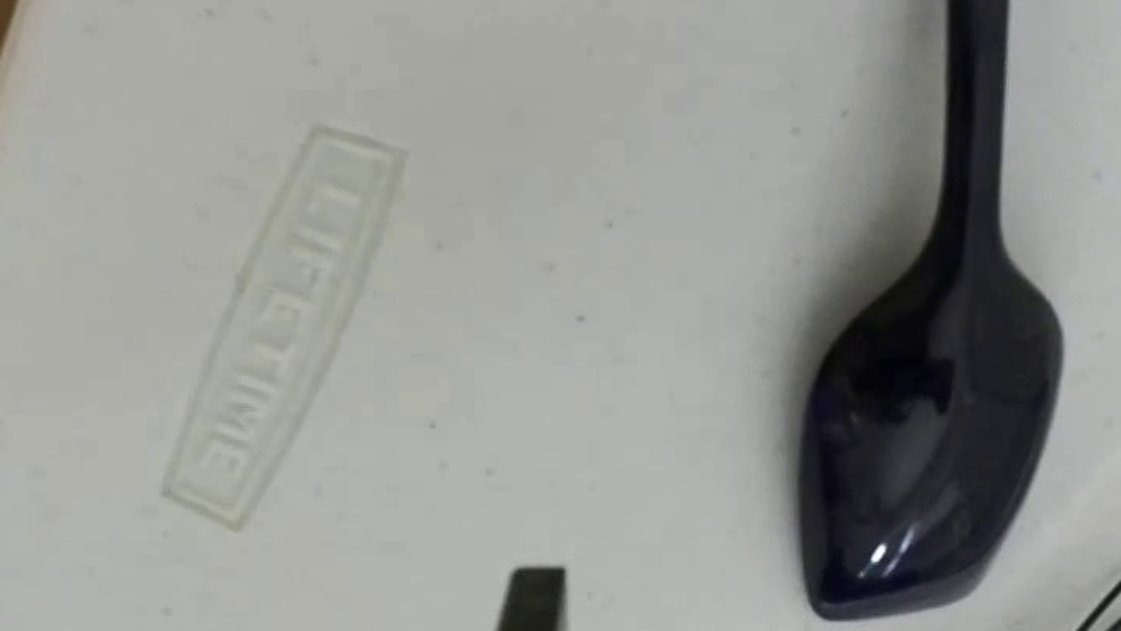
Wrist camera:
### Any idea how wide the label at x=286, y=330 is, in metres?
0.020 metres

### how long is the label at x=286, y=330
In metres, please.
0.075 metres

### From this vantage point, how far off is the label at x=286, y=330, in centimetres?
20.5 centimetres

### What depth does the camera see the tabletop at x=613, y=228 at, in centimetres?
21.1 centimetres

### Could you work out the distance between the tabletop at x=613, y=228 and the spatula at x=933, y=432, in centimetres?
7.3 centimetres

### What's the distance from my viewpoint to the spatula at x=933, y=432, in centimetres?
22.5 centimetres

